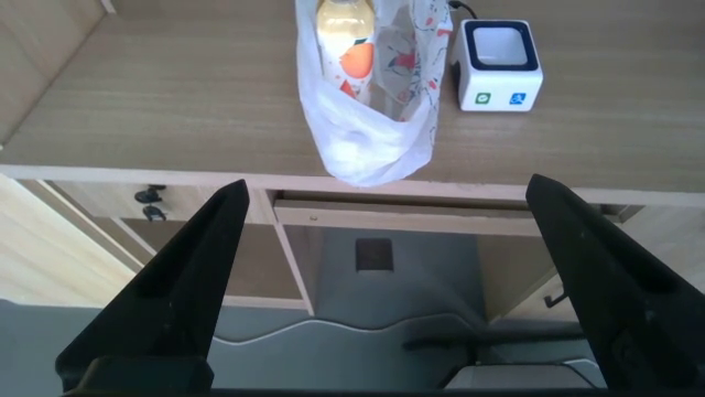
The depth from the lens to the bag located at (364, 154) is 349 millimetres.
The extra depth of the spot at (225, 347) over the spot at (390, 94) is 500 millimetres.
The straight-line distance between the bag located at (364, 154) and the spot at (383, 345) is 757 millimetres.
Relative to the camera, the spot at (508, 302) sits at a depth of 868 millimetres.
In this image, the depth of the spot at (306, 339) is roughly 991 millimetres.
